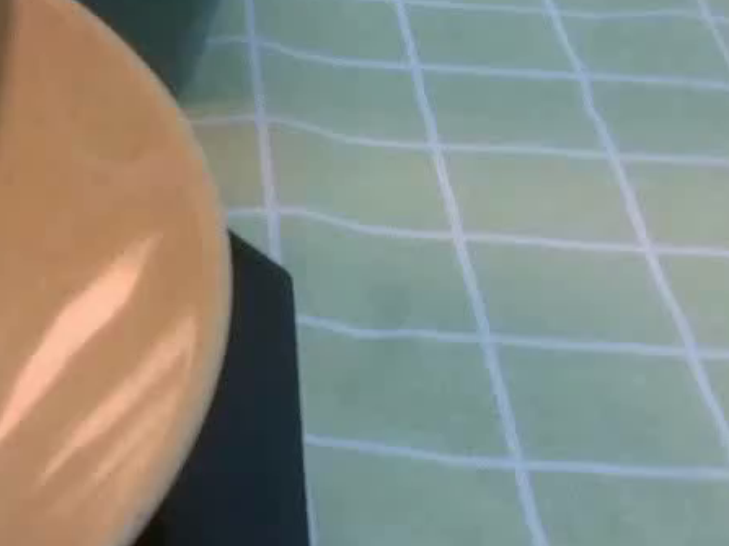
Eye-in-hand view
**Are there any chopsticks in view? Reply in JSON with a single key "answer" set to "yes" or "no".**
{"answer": "no"}

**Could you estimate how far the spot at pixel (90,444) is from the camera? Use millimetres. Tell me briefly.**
Looks like 214 millimeters.

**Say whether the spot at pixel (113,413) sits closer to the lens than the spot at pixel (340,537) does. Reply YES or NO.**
YES

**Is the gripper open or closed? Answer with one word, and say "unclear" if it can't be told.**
Unclear

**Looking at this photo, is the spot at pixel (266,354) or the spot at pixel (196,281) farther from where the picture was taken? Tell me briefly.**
I think the spot at pixel (266,354).

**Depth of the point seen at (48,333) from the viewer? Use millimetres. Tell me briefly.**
240 millimeters.

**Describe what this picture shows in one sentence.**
A smooth, shiny tan object with a curved edge and a black part beside it fill the left side, over a pale green surface with a grid of white lines.

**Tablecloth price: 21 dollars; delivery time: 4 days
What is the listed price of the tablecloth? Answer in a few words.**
21 dollars

